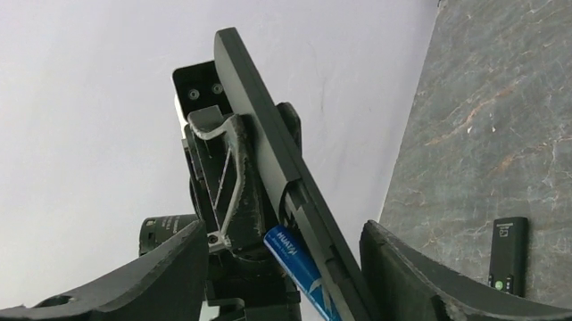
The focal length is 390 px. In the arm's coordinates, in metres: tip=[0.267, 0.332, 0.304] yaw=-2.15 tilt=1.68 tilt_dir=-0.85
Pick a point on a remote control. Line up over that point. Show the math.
Remote control: pixel (269, 139)
Where the gripper would land: right of the picture
Gap right in the picture ≈ 0.030 m (as if seen from straight overhead; perspective puts the point's pixel left of the landing spot)
Gap up in the picture ≈ 0.007 m
Picture right, in the arm's axes = (cos(yaw), sin(yaw)) = (cos(-2.15), sin(-2.15)) = (-0.547, -0.837)
Picture up, in the arm's axes = (-sin(yaw), cos(yaw)) = (0.837, -0.547)
Move = gap right · picture right + gap up · picture up = 0.030 · (-0.547, -0.837) + 0.007 · (0.837, -0.547) = (-0.011, -0.029) m
Target = tip + move = (0.267, 0.332) + (-0.011, -0.029) = (0.256, 0.303) m
Length of the move = √((-0.011)² + (-0.029)²) = 0.031 m
Lined up before moving (within 0.02 m)? 0.031 ≥ 0.02, so no
